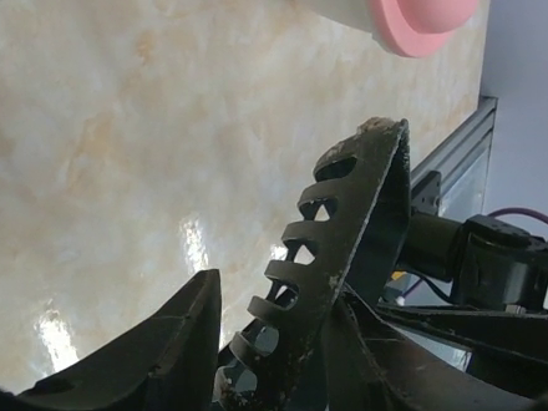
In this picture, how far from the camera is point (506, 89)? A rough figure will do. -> About 73 cm.
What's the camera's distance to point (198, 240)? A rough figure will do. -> Around 32 cm.
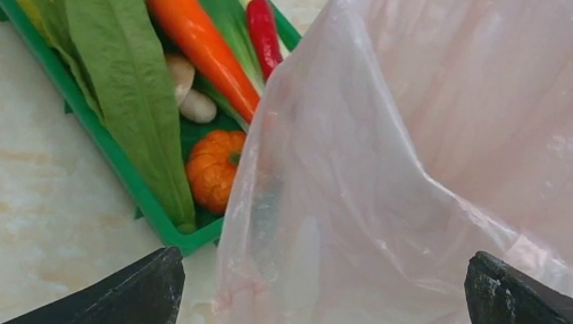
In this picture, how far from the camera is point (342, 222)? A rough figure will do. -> About 22 cm.
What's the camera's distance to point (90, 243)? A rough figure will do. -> Around 42 cm.
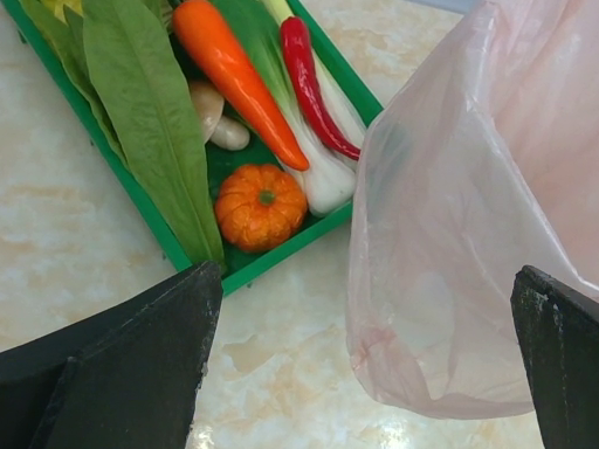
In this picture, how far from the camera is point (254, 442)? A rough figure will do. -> About 41 cm.
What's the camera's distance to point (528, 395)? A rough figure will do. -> Around 23 cm.
